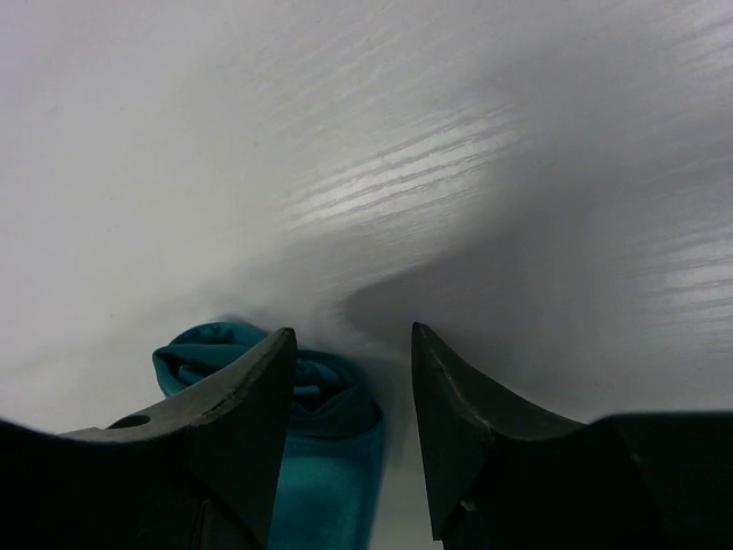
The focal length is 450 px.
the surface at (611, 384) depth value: 13 centimeters
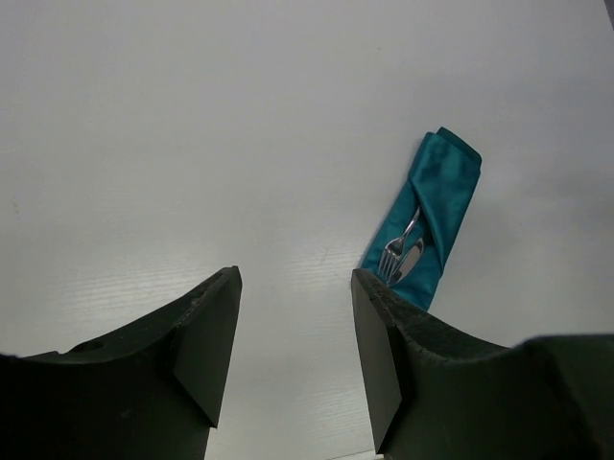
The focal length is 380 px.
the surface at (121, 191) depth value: 40 centimeters
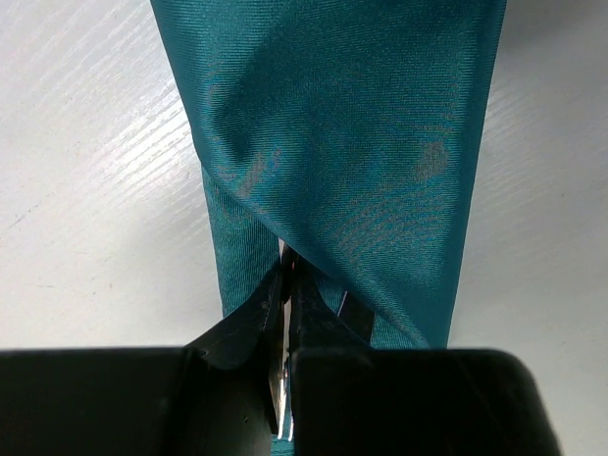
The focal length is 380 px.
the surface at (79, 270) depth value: 16 centimeters
